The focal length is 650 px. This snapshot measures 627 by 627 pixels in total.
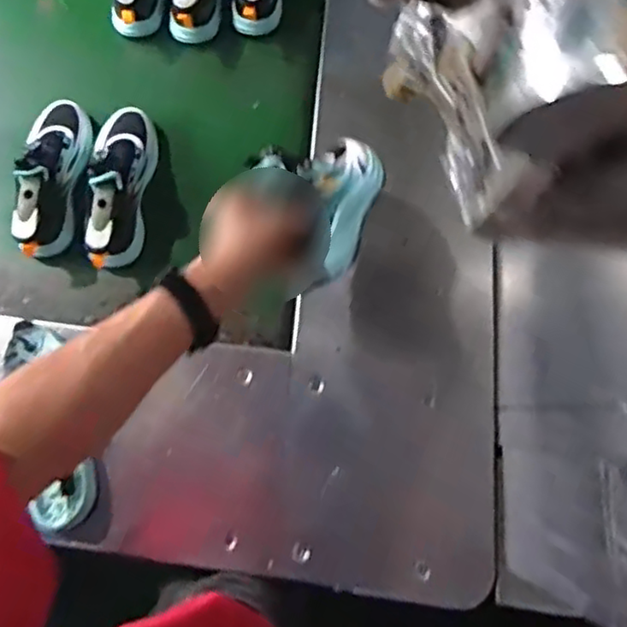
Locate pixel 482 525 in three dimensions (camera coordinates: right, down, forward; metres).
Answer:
(0.177, 0.218, 0.814)

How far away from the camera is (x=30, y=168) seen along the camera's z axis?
2.396ft

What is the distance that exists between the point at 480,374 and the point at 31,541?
57.8 cm

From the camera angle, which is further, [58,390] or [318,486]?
[318,486]

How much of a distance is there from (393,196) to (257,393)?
298 mm

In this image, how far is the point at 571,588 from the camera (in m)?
0.657

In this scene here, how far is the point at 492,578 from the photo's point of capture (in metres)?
0.809

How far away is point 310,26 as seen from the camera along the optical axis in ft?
2.942

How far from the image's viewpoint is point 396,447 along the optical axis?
2.680 feet

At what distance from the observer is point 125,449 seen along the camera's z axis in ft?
2.572

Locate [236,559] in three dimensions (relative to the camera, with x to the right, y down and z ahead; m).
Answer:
(-0.092, 0.256, 0.781)

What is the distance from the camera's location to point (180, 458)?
0.796m

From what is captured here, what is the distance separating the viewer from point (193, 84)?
0.909 meters

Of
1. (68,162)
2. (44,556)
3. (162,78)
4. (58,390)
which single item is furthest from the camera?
(162,78)

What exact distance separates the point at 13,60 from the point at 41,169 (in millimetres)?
299

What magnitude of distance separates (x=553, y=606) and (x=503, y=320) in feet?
0.954

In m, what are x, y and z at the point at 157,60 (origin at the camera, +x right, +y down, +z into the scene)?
(-0.239, -0.386, 0.910)

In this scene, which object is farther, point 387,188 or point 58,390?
point 387,188

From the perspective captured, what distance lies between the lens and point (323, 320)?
2.706 ft

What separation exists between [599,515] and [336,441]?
29.6 centimetres

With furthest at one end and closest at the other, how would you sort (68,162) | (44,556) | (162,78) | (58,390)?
(162,78) → (68,162) → (58,390) → (44,556)

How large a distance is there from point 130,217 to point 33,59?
1.148 ft
